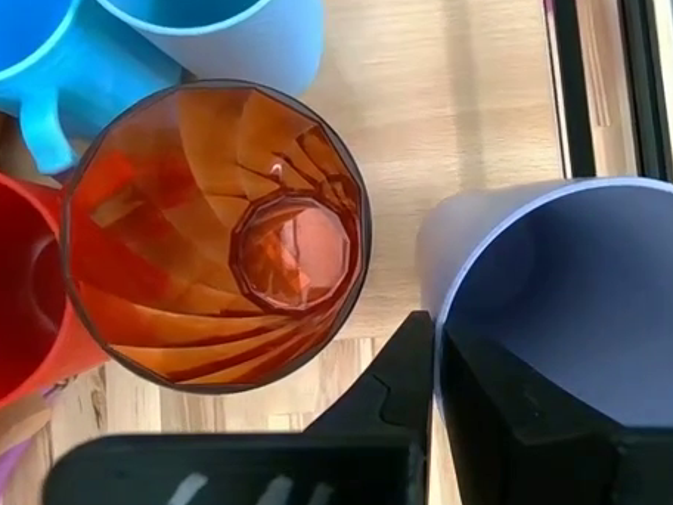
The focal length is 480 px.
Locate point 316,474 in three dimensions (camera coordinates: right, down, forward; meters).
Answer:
(-0.001, 0.016, 0.035)

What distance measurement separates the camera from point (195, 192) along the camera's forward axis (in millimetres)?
199

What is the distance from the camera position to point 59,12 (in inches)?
9.39

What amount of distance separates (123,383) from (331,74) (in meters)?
0.309

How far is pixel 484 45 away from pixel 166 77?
0.531 ft

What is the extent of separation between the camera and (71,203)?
0.477 feet

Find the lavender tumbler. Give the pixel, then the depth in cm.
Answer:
(607, 324), 13.4 cm

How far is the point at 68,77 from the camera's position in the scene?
7.46 inches

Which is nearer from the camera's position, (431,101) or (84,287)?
(84,287)

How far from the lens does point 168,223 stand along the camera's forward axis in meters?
0.190

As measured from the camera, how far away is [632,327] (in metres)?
0.125

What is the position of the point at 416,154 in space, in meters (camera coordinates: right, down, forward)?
(0.043, -0.052, 0.249)

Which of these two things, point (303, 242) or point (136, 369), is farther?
point (303, 242)

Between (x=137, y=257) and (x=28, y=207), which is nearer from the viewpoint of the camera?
(x=137, y=257)

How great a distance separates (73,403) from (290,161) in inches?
13.15

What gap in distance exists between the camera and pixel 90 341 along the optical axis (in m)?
0.189

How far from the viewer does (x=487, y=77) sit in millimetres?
247

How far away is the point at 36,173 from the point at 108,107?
0.091 meters
